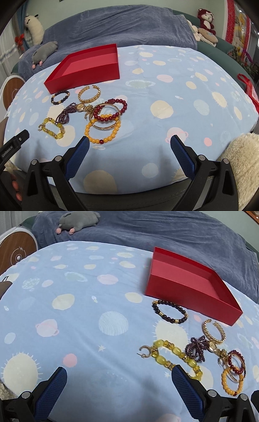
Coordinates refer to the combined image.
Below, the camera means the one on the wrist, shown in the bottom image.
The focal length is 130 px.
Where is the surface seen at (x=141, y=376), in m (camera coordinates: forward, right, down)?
(0.147, 0.016, 0.073)

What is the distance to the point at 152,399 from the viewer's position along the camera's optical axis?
5.04 inches

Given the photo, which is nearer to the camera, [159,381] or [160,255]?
[159,381]

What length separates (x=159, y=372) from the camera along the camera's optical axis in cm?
15.4

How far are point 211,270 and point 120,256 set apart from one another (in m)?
0.329

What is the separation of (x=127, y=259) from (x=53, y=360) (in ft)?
1.173

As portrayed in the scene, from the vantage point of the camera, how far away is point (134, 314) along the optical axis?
0.719 ft

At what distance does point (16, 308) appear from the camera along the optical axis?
18.3cm

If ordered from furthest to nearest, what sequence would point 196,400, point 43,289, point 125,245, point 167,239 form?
point 167,239
point 125,245
point 43,289
point 196,400

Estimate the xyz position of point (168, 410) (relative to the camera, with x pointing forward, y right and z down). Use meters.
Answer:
(0.119, 0.048, 0.108)

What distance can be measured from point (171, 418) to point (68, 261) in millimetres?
429

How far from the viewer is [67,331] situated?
17.3cm

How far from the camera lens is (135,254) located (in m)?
0.444

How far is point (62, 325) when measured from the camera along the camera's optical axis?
17.7 cm

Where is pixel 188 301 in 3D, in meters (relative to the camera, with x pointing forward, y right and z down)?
(0.247, 0.121, -0.033)

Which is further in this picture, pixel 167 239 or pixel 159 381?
pixel 167 239

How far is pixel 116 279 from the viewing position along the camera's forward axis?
0.290 m

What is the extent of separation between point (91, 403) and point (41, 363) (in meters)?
0.082

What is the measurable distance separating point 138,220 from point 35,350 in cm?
136.9

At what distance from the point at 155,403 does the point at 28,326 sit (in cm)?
21.4

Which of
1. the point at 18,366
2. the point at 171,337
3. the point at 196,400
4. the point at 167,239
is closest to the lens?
the point at 196,400

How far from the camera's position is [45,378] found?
119 mm

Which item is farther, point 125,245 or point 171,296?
point 125,245
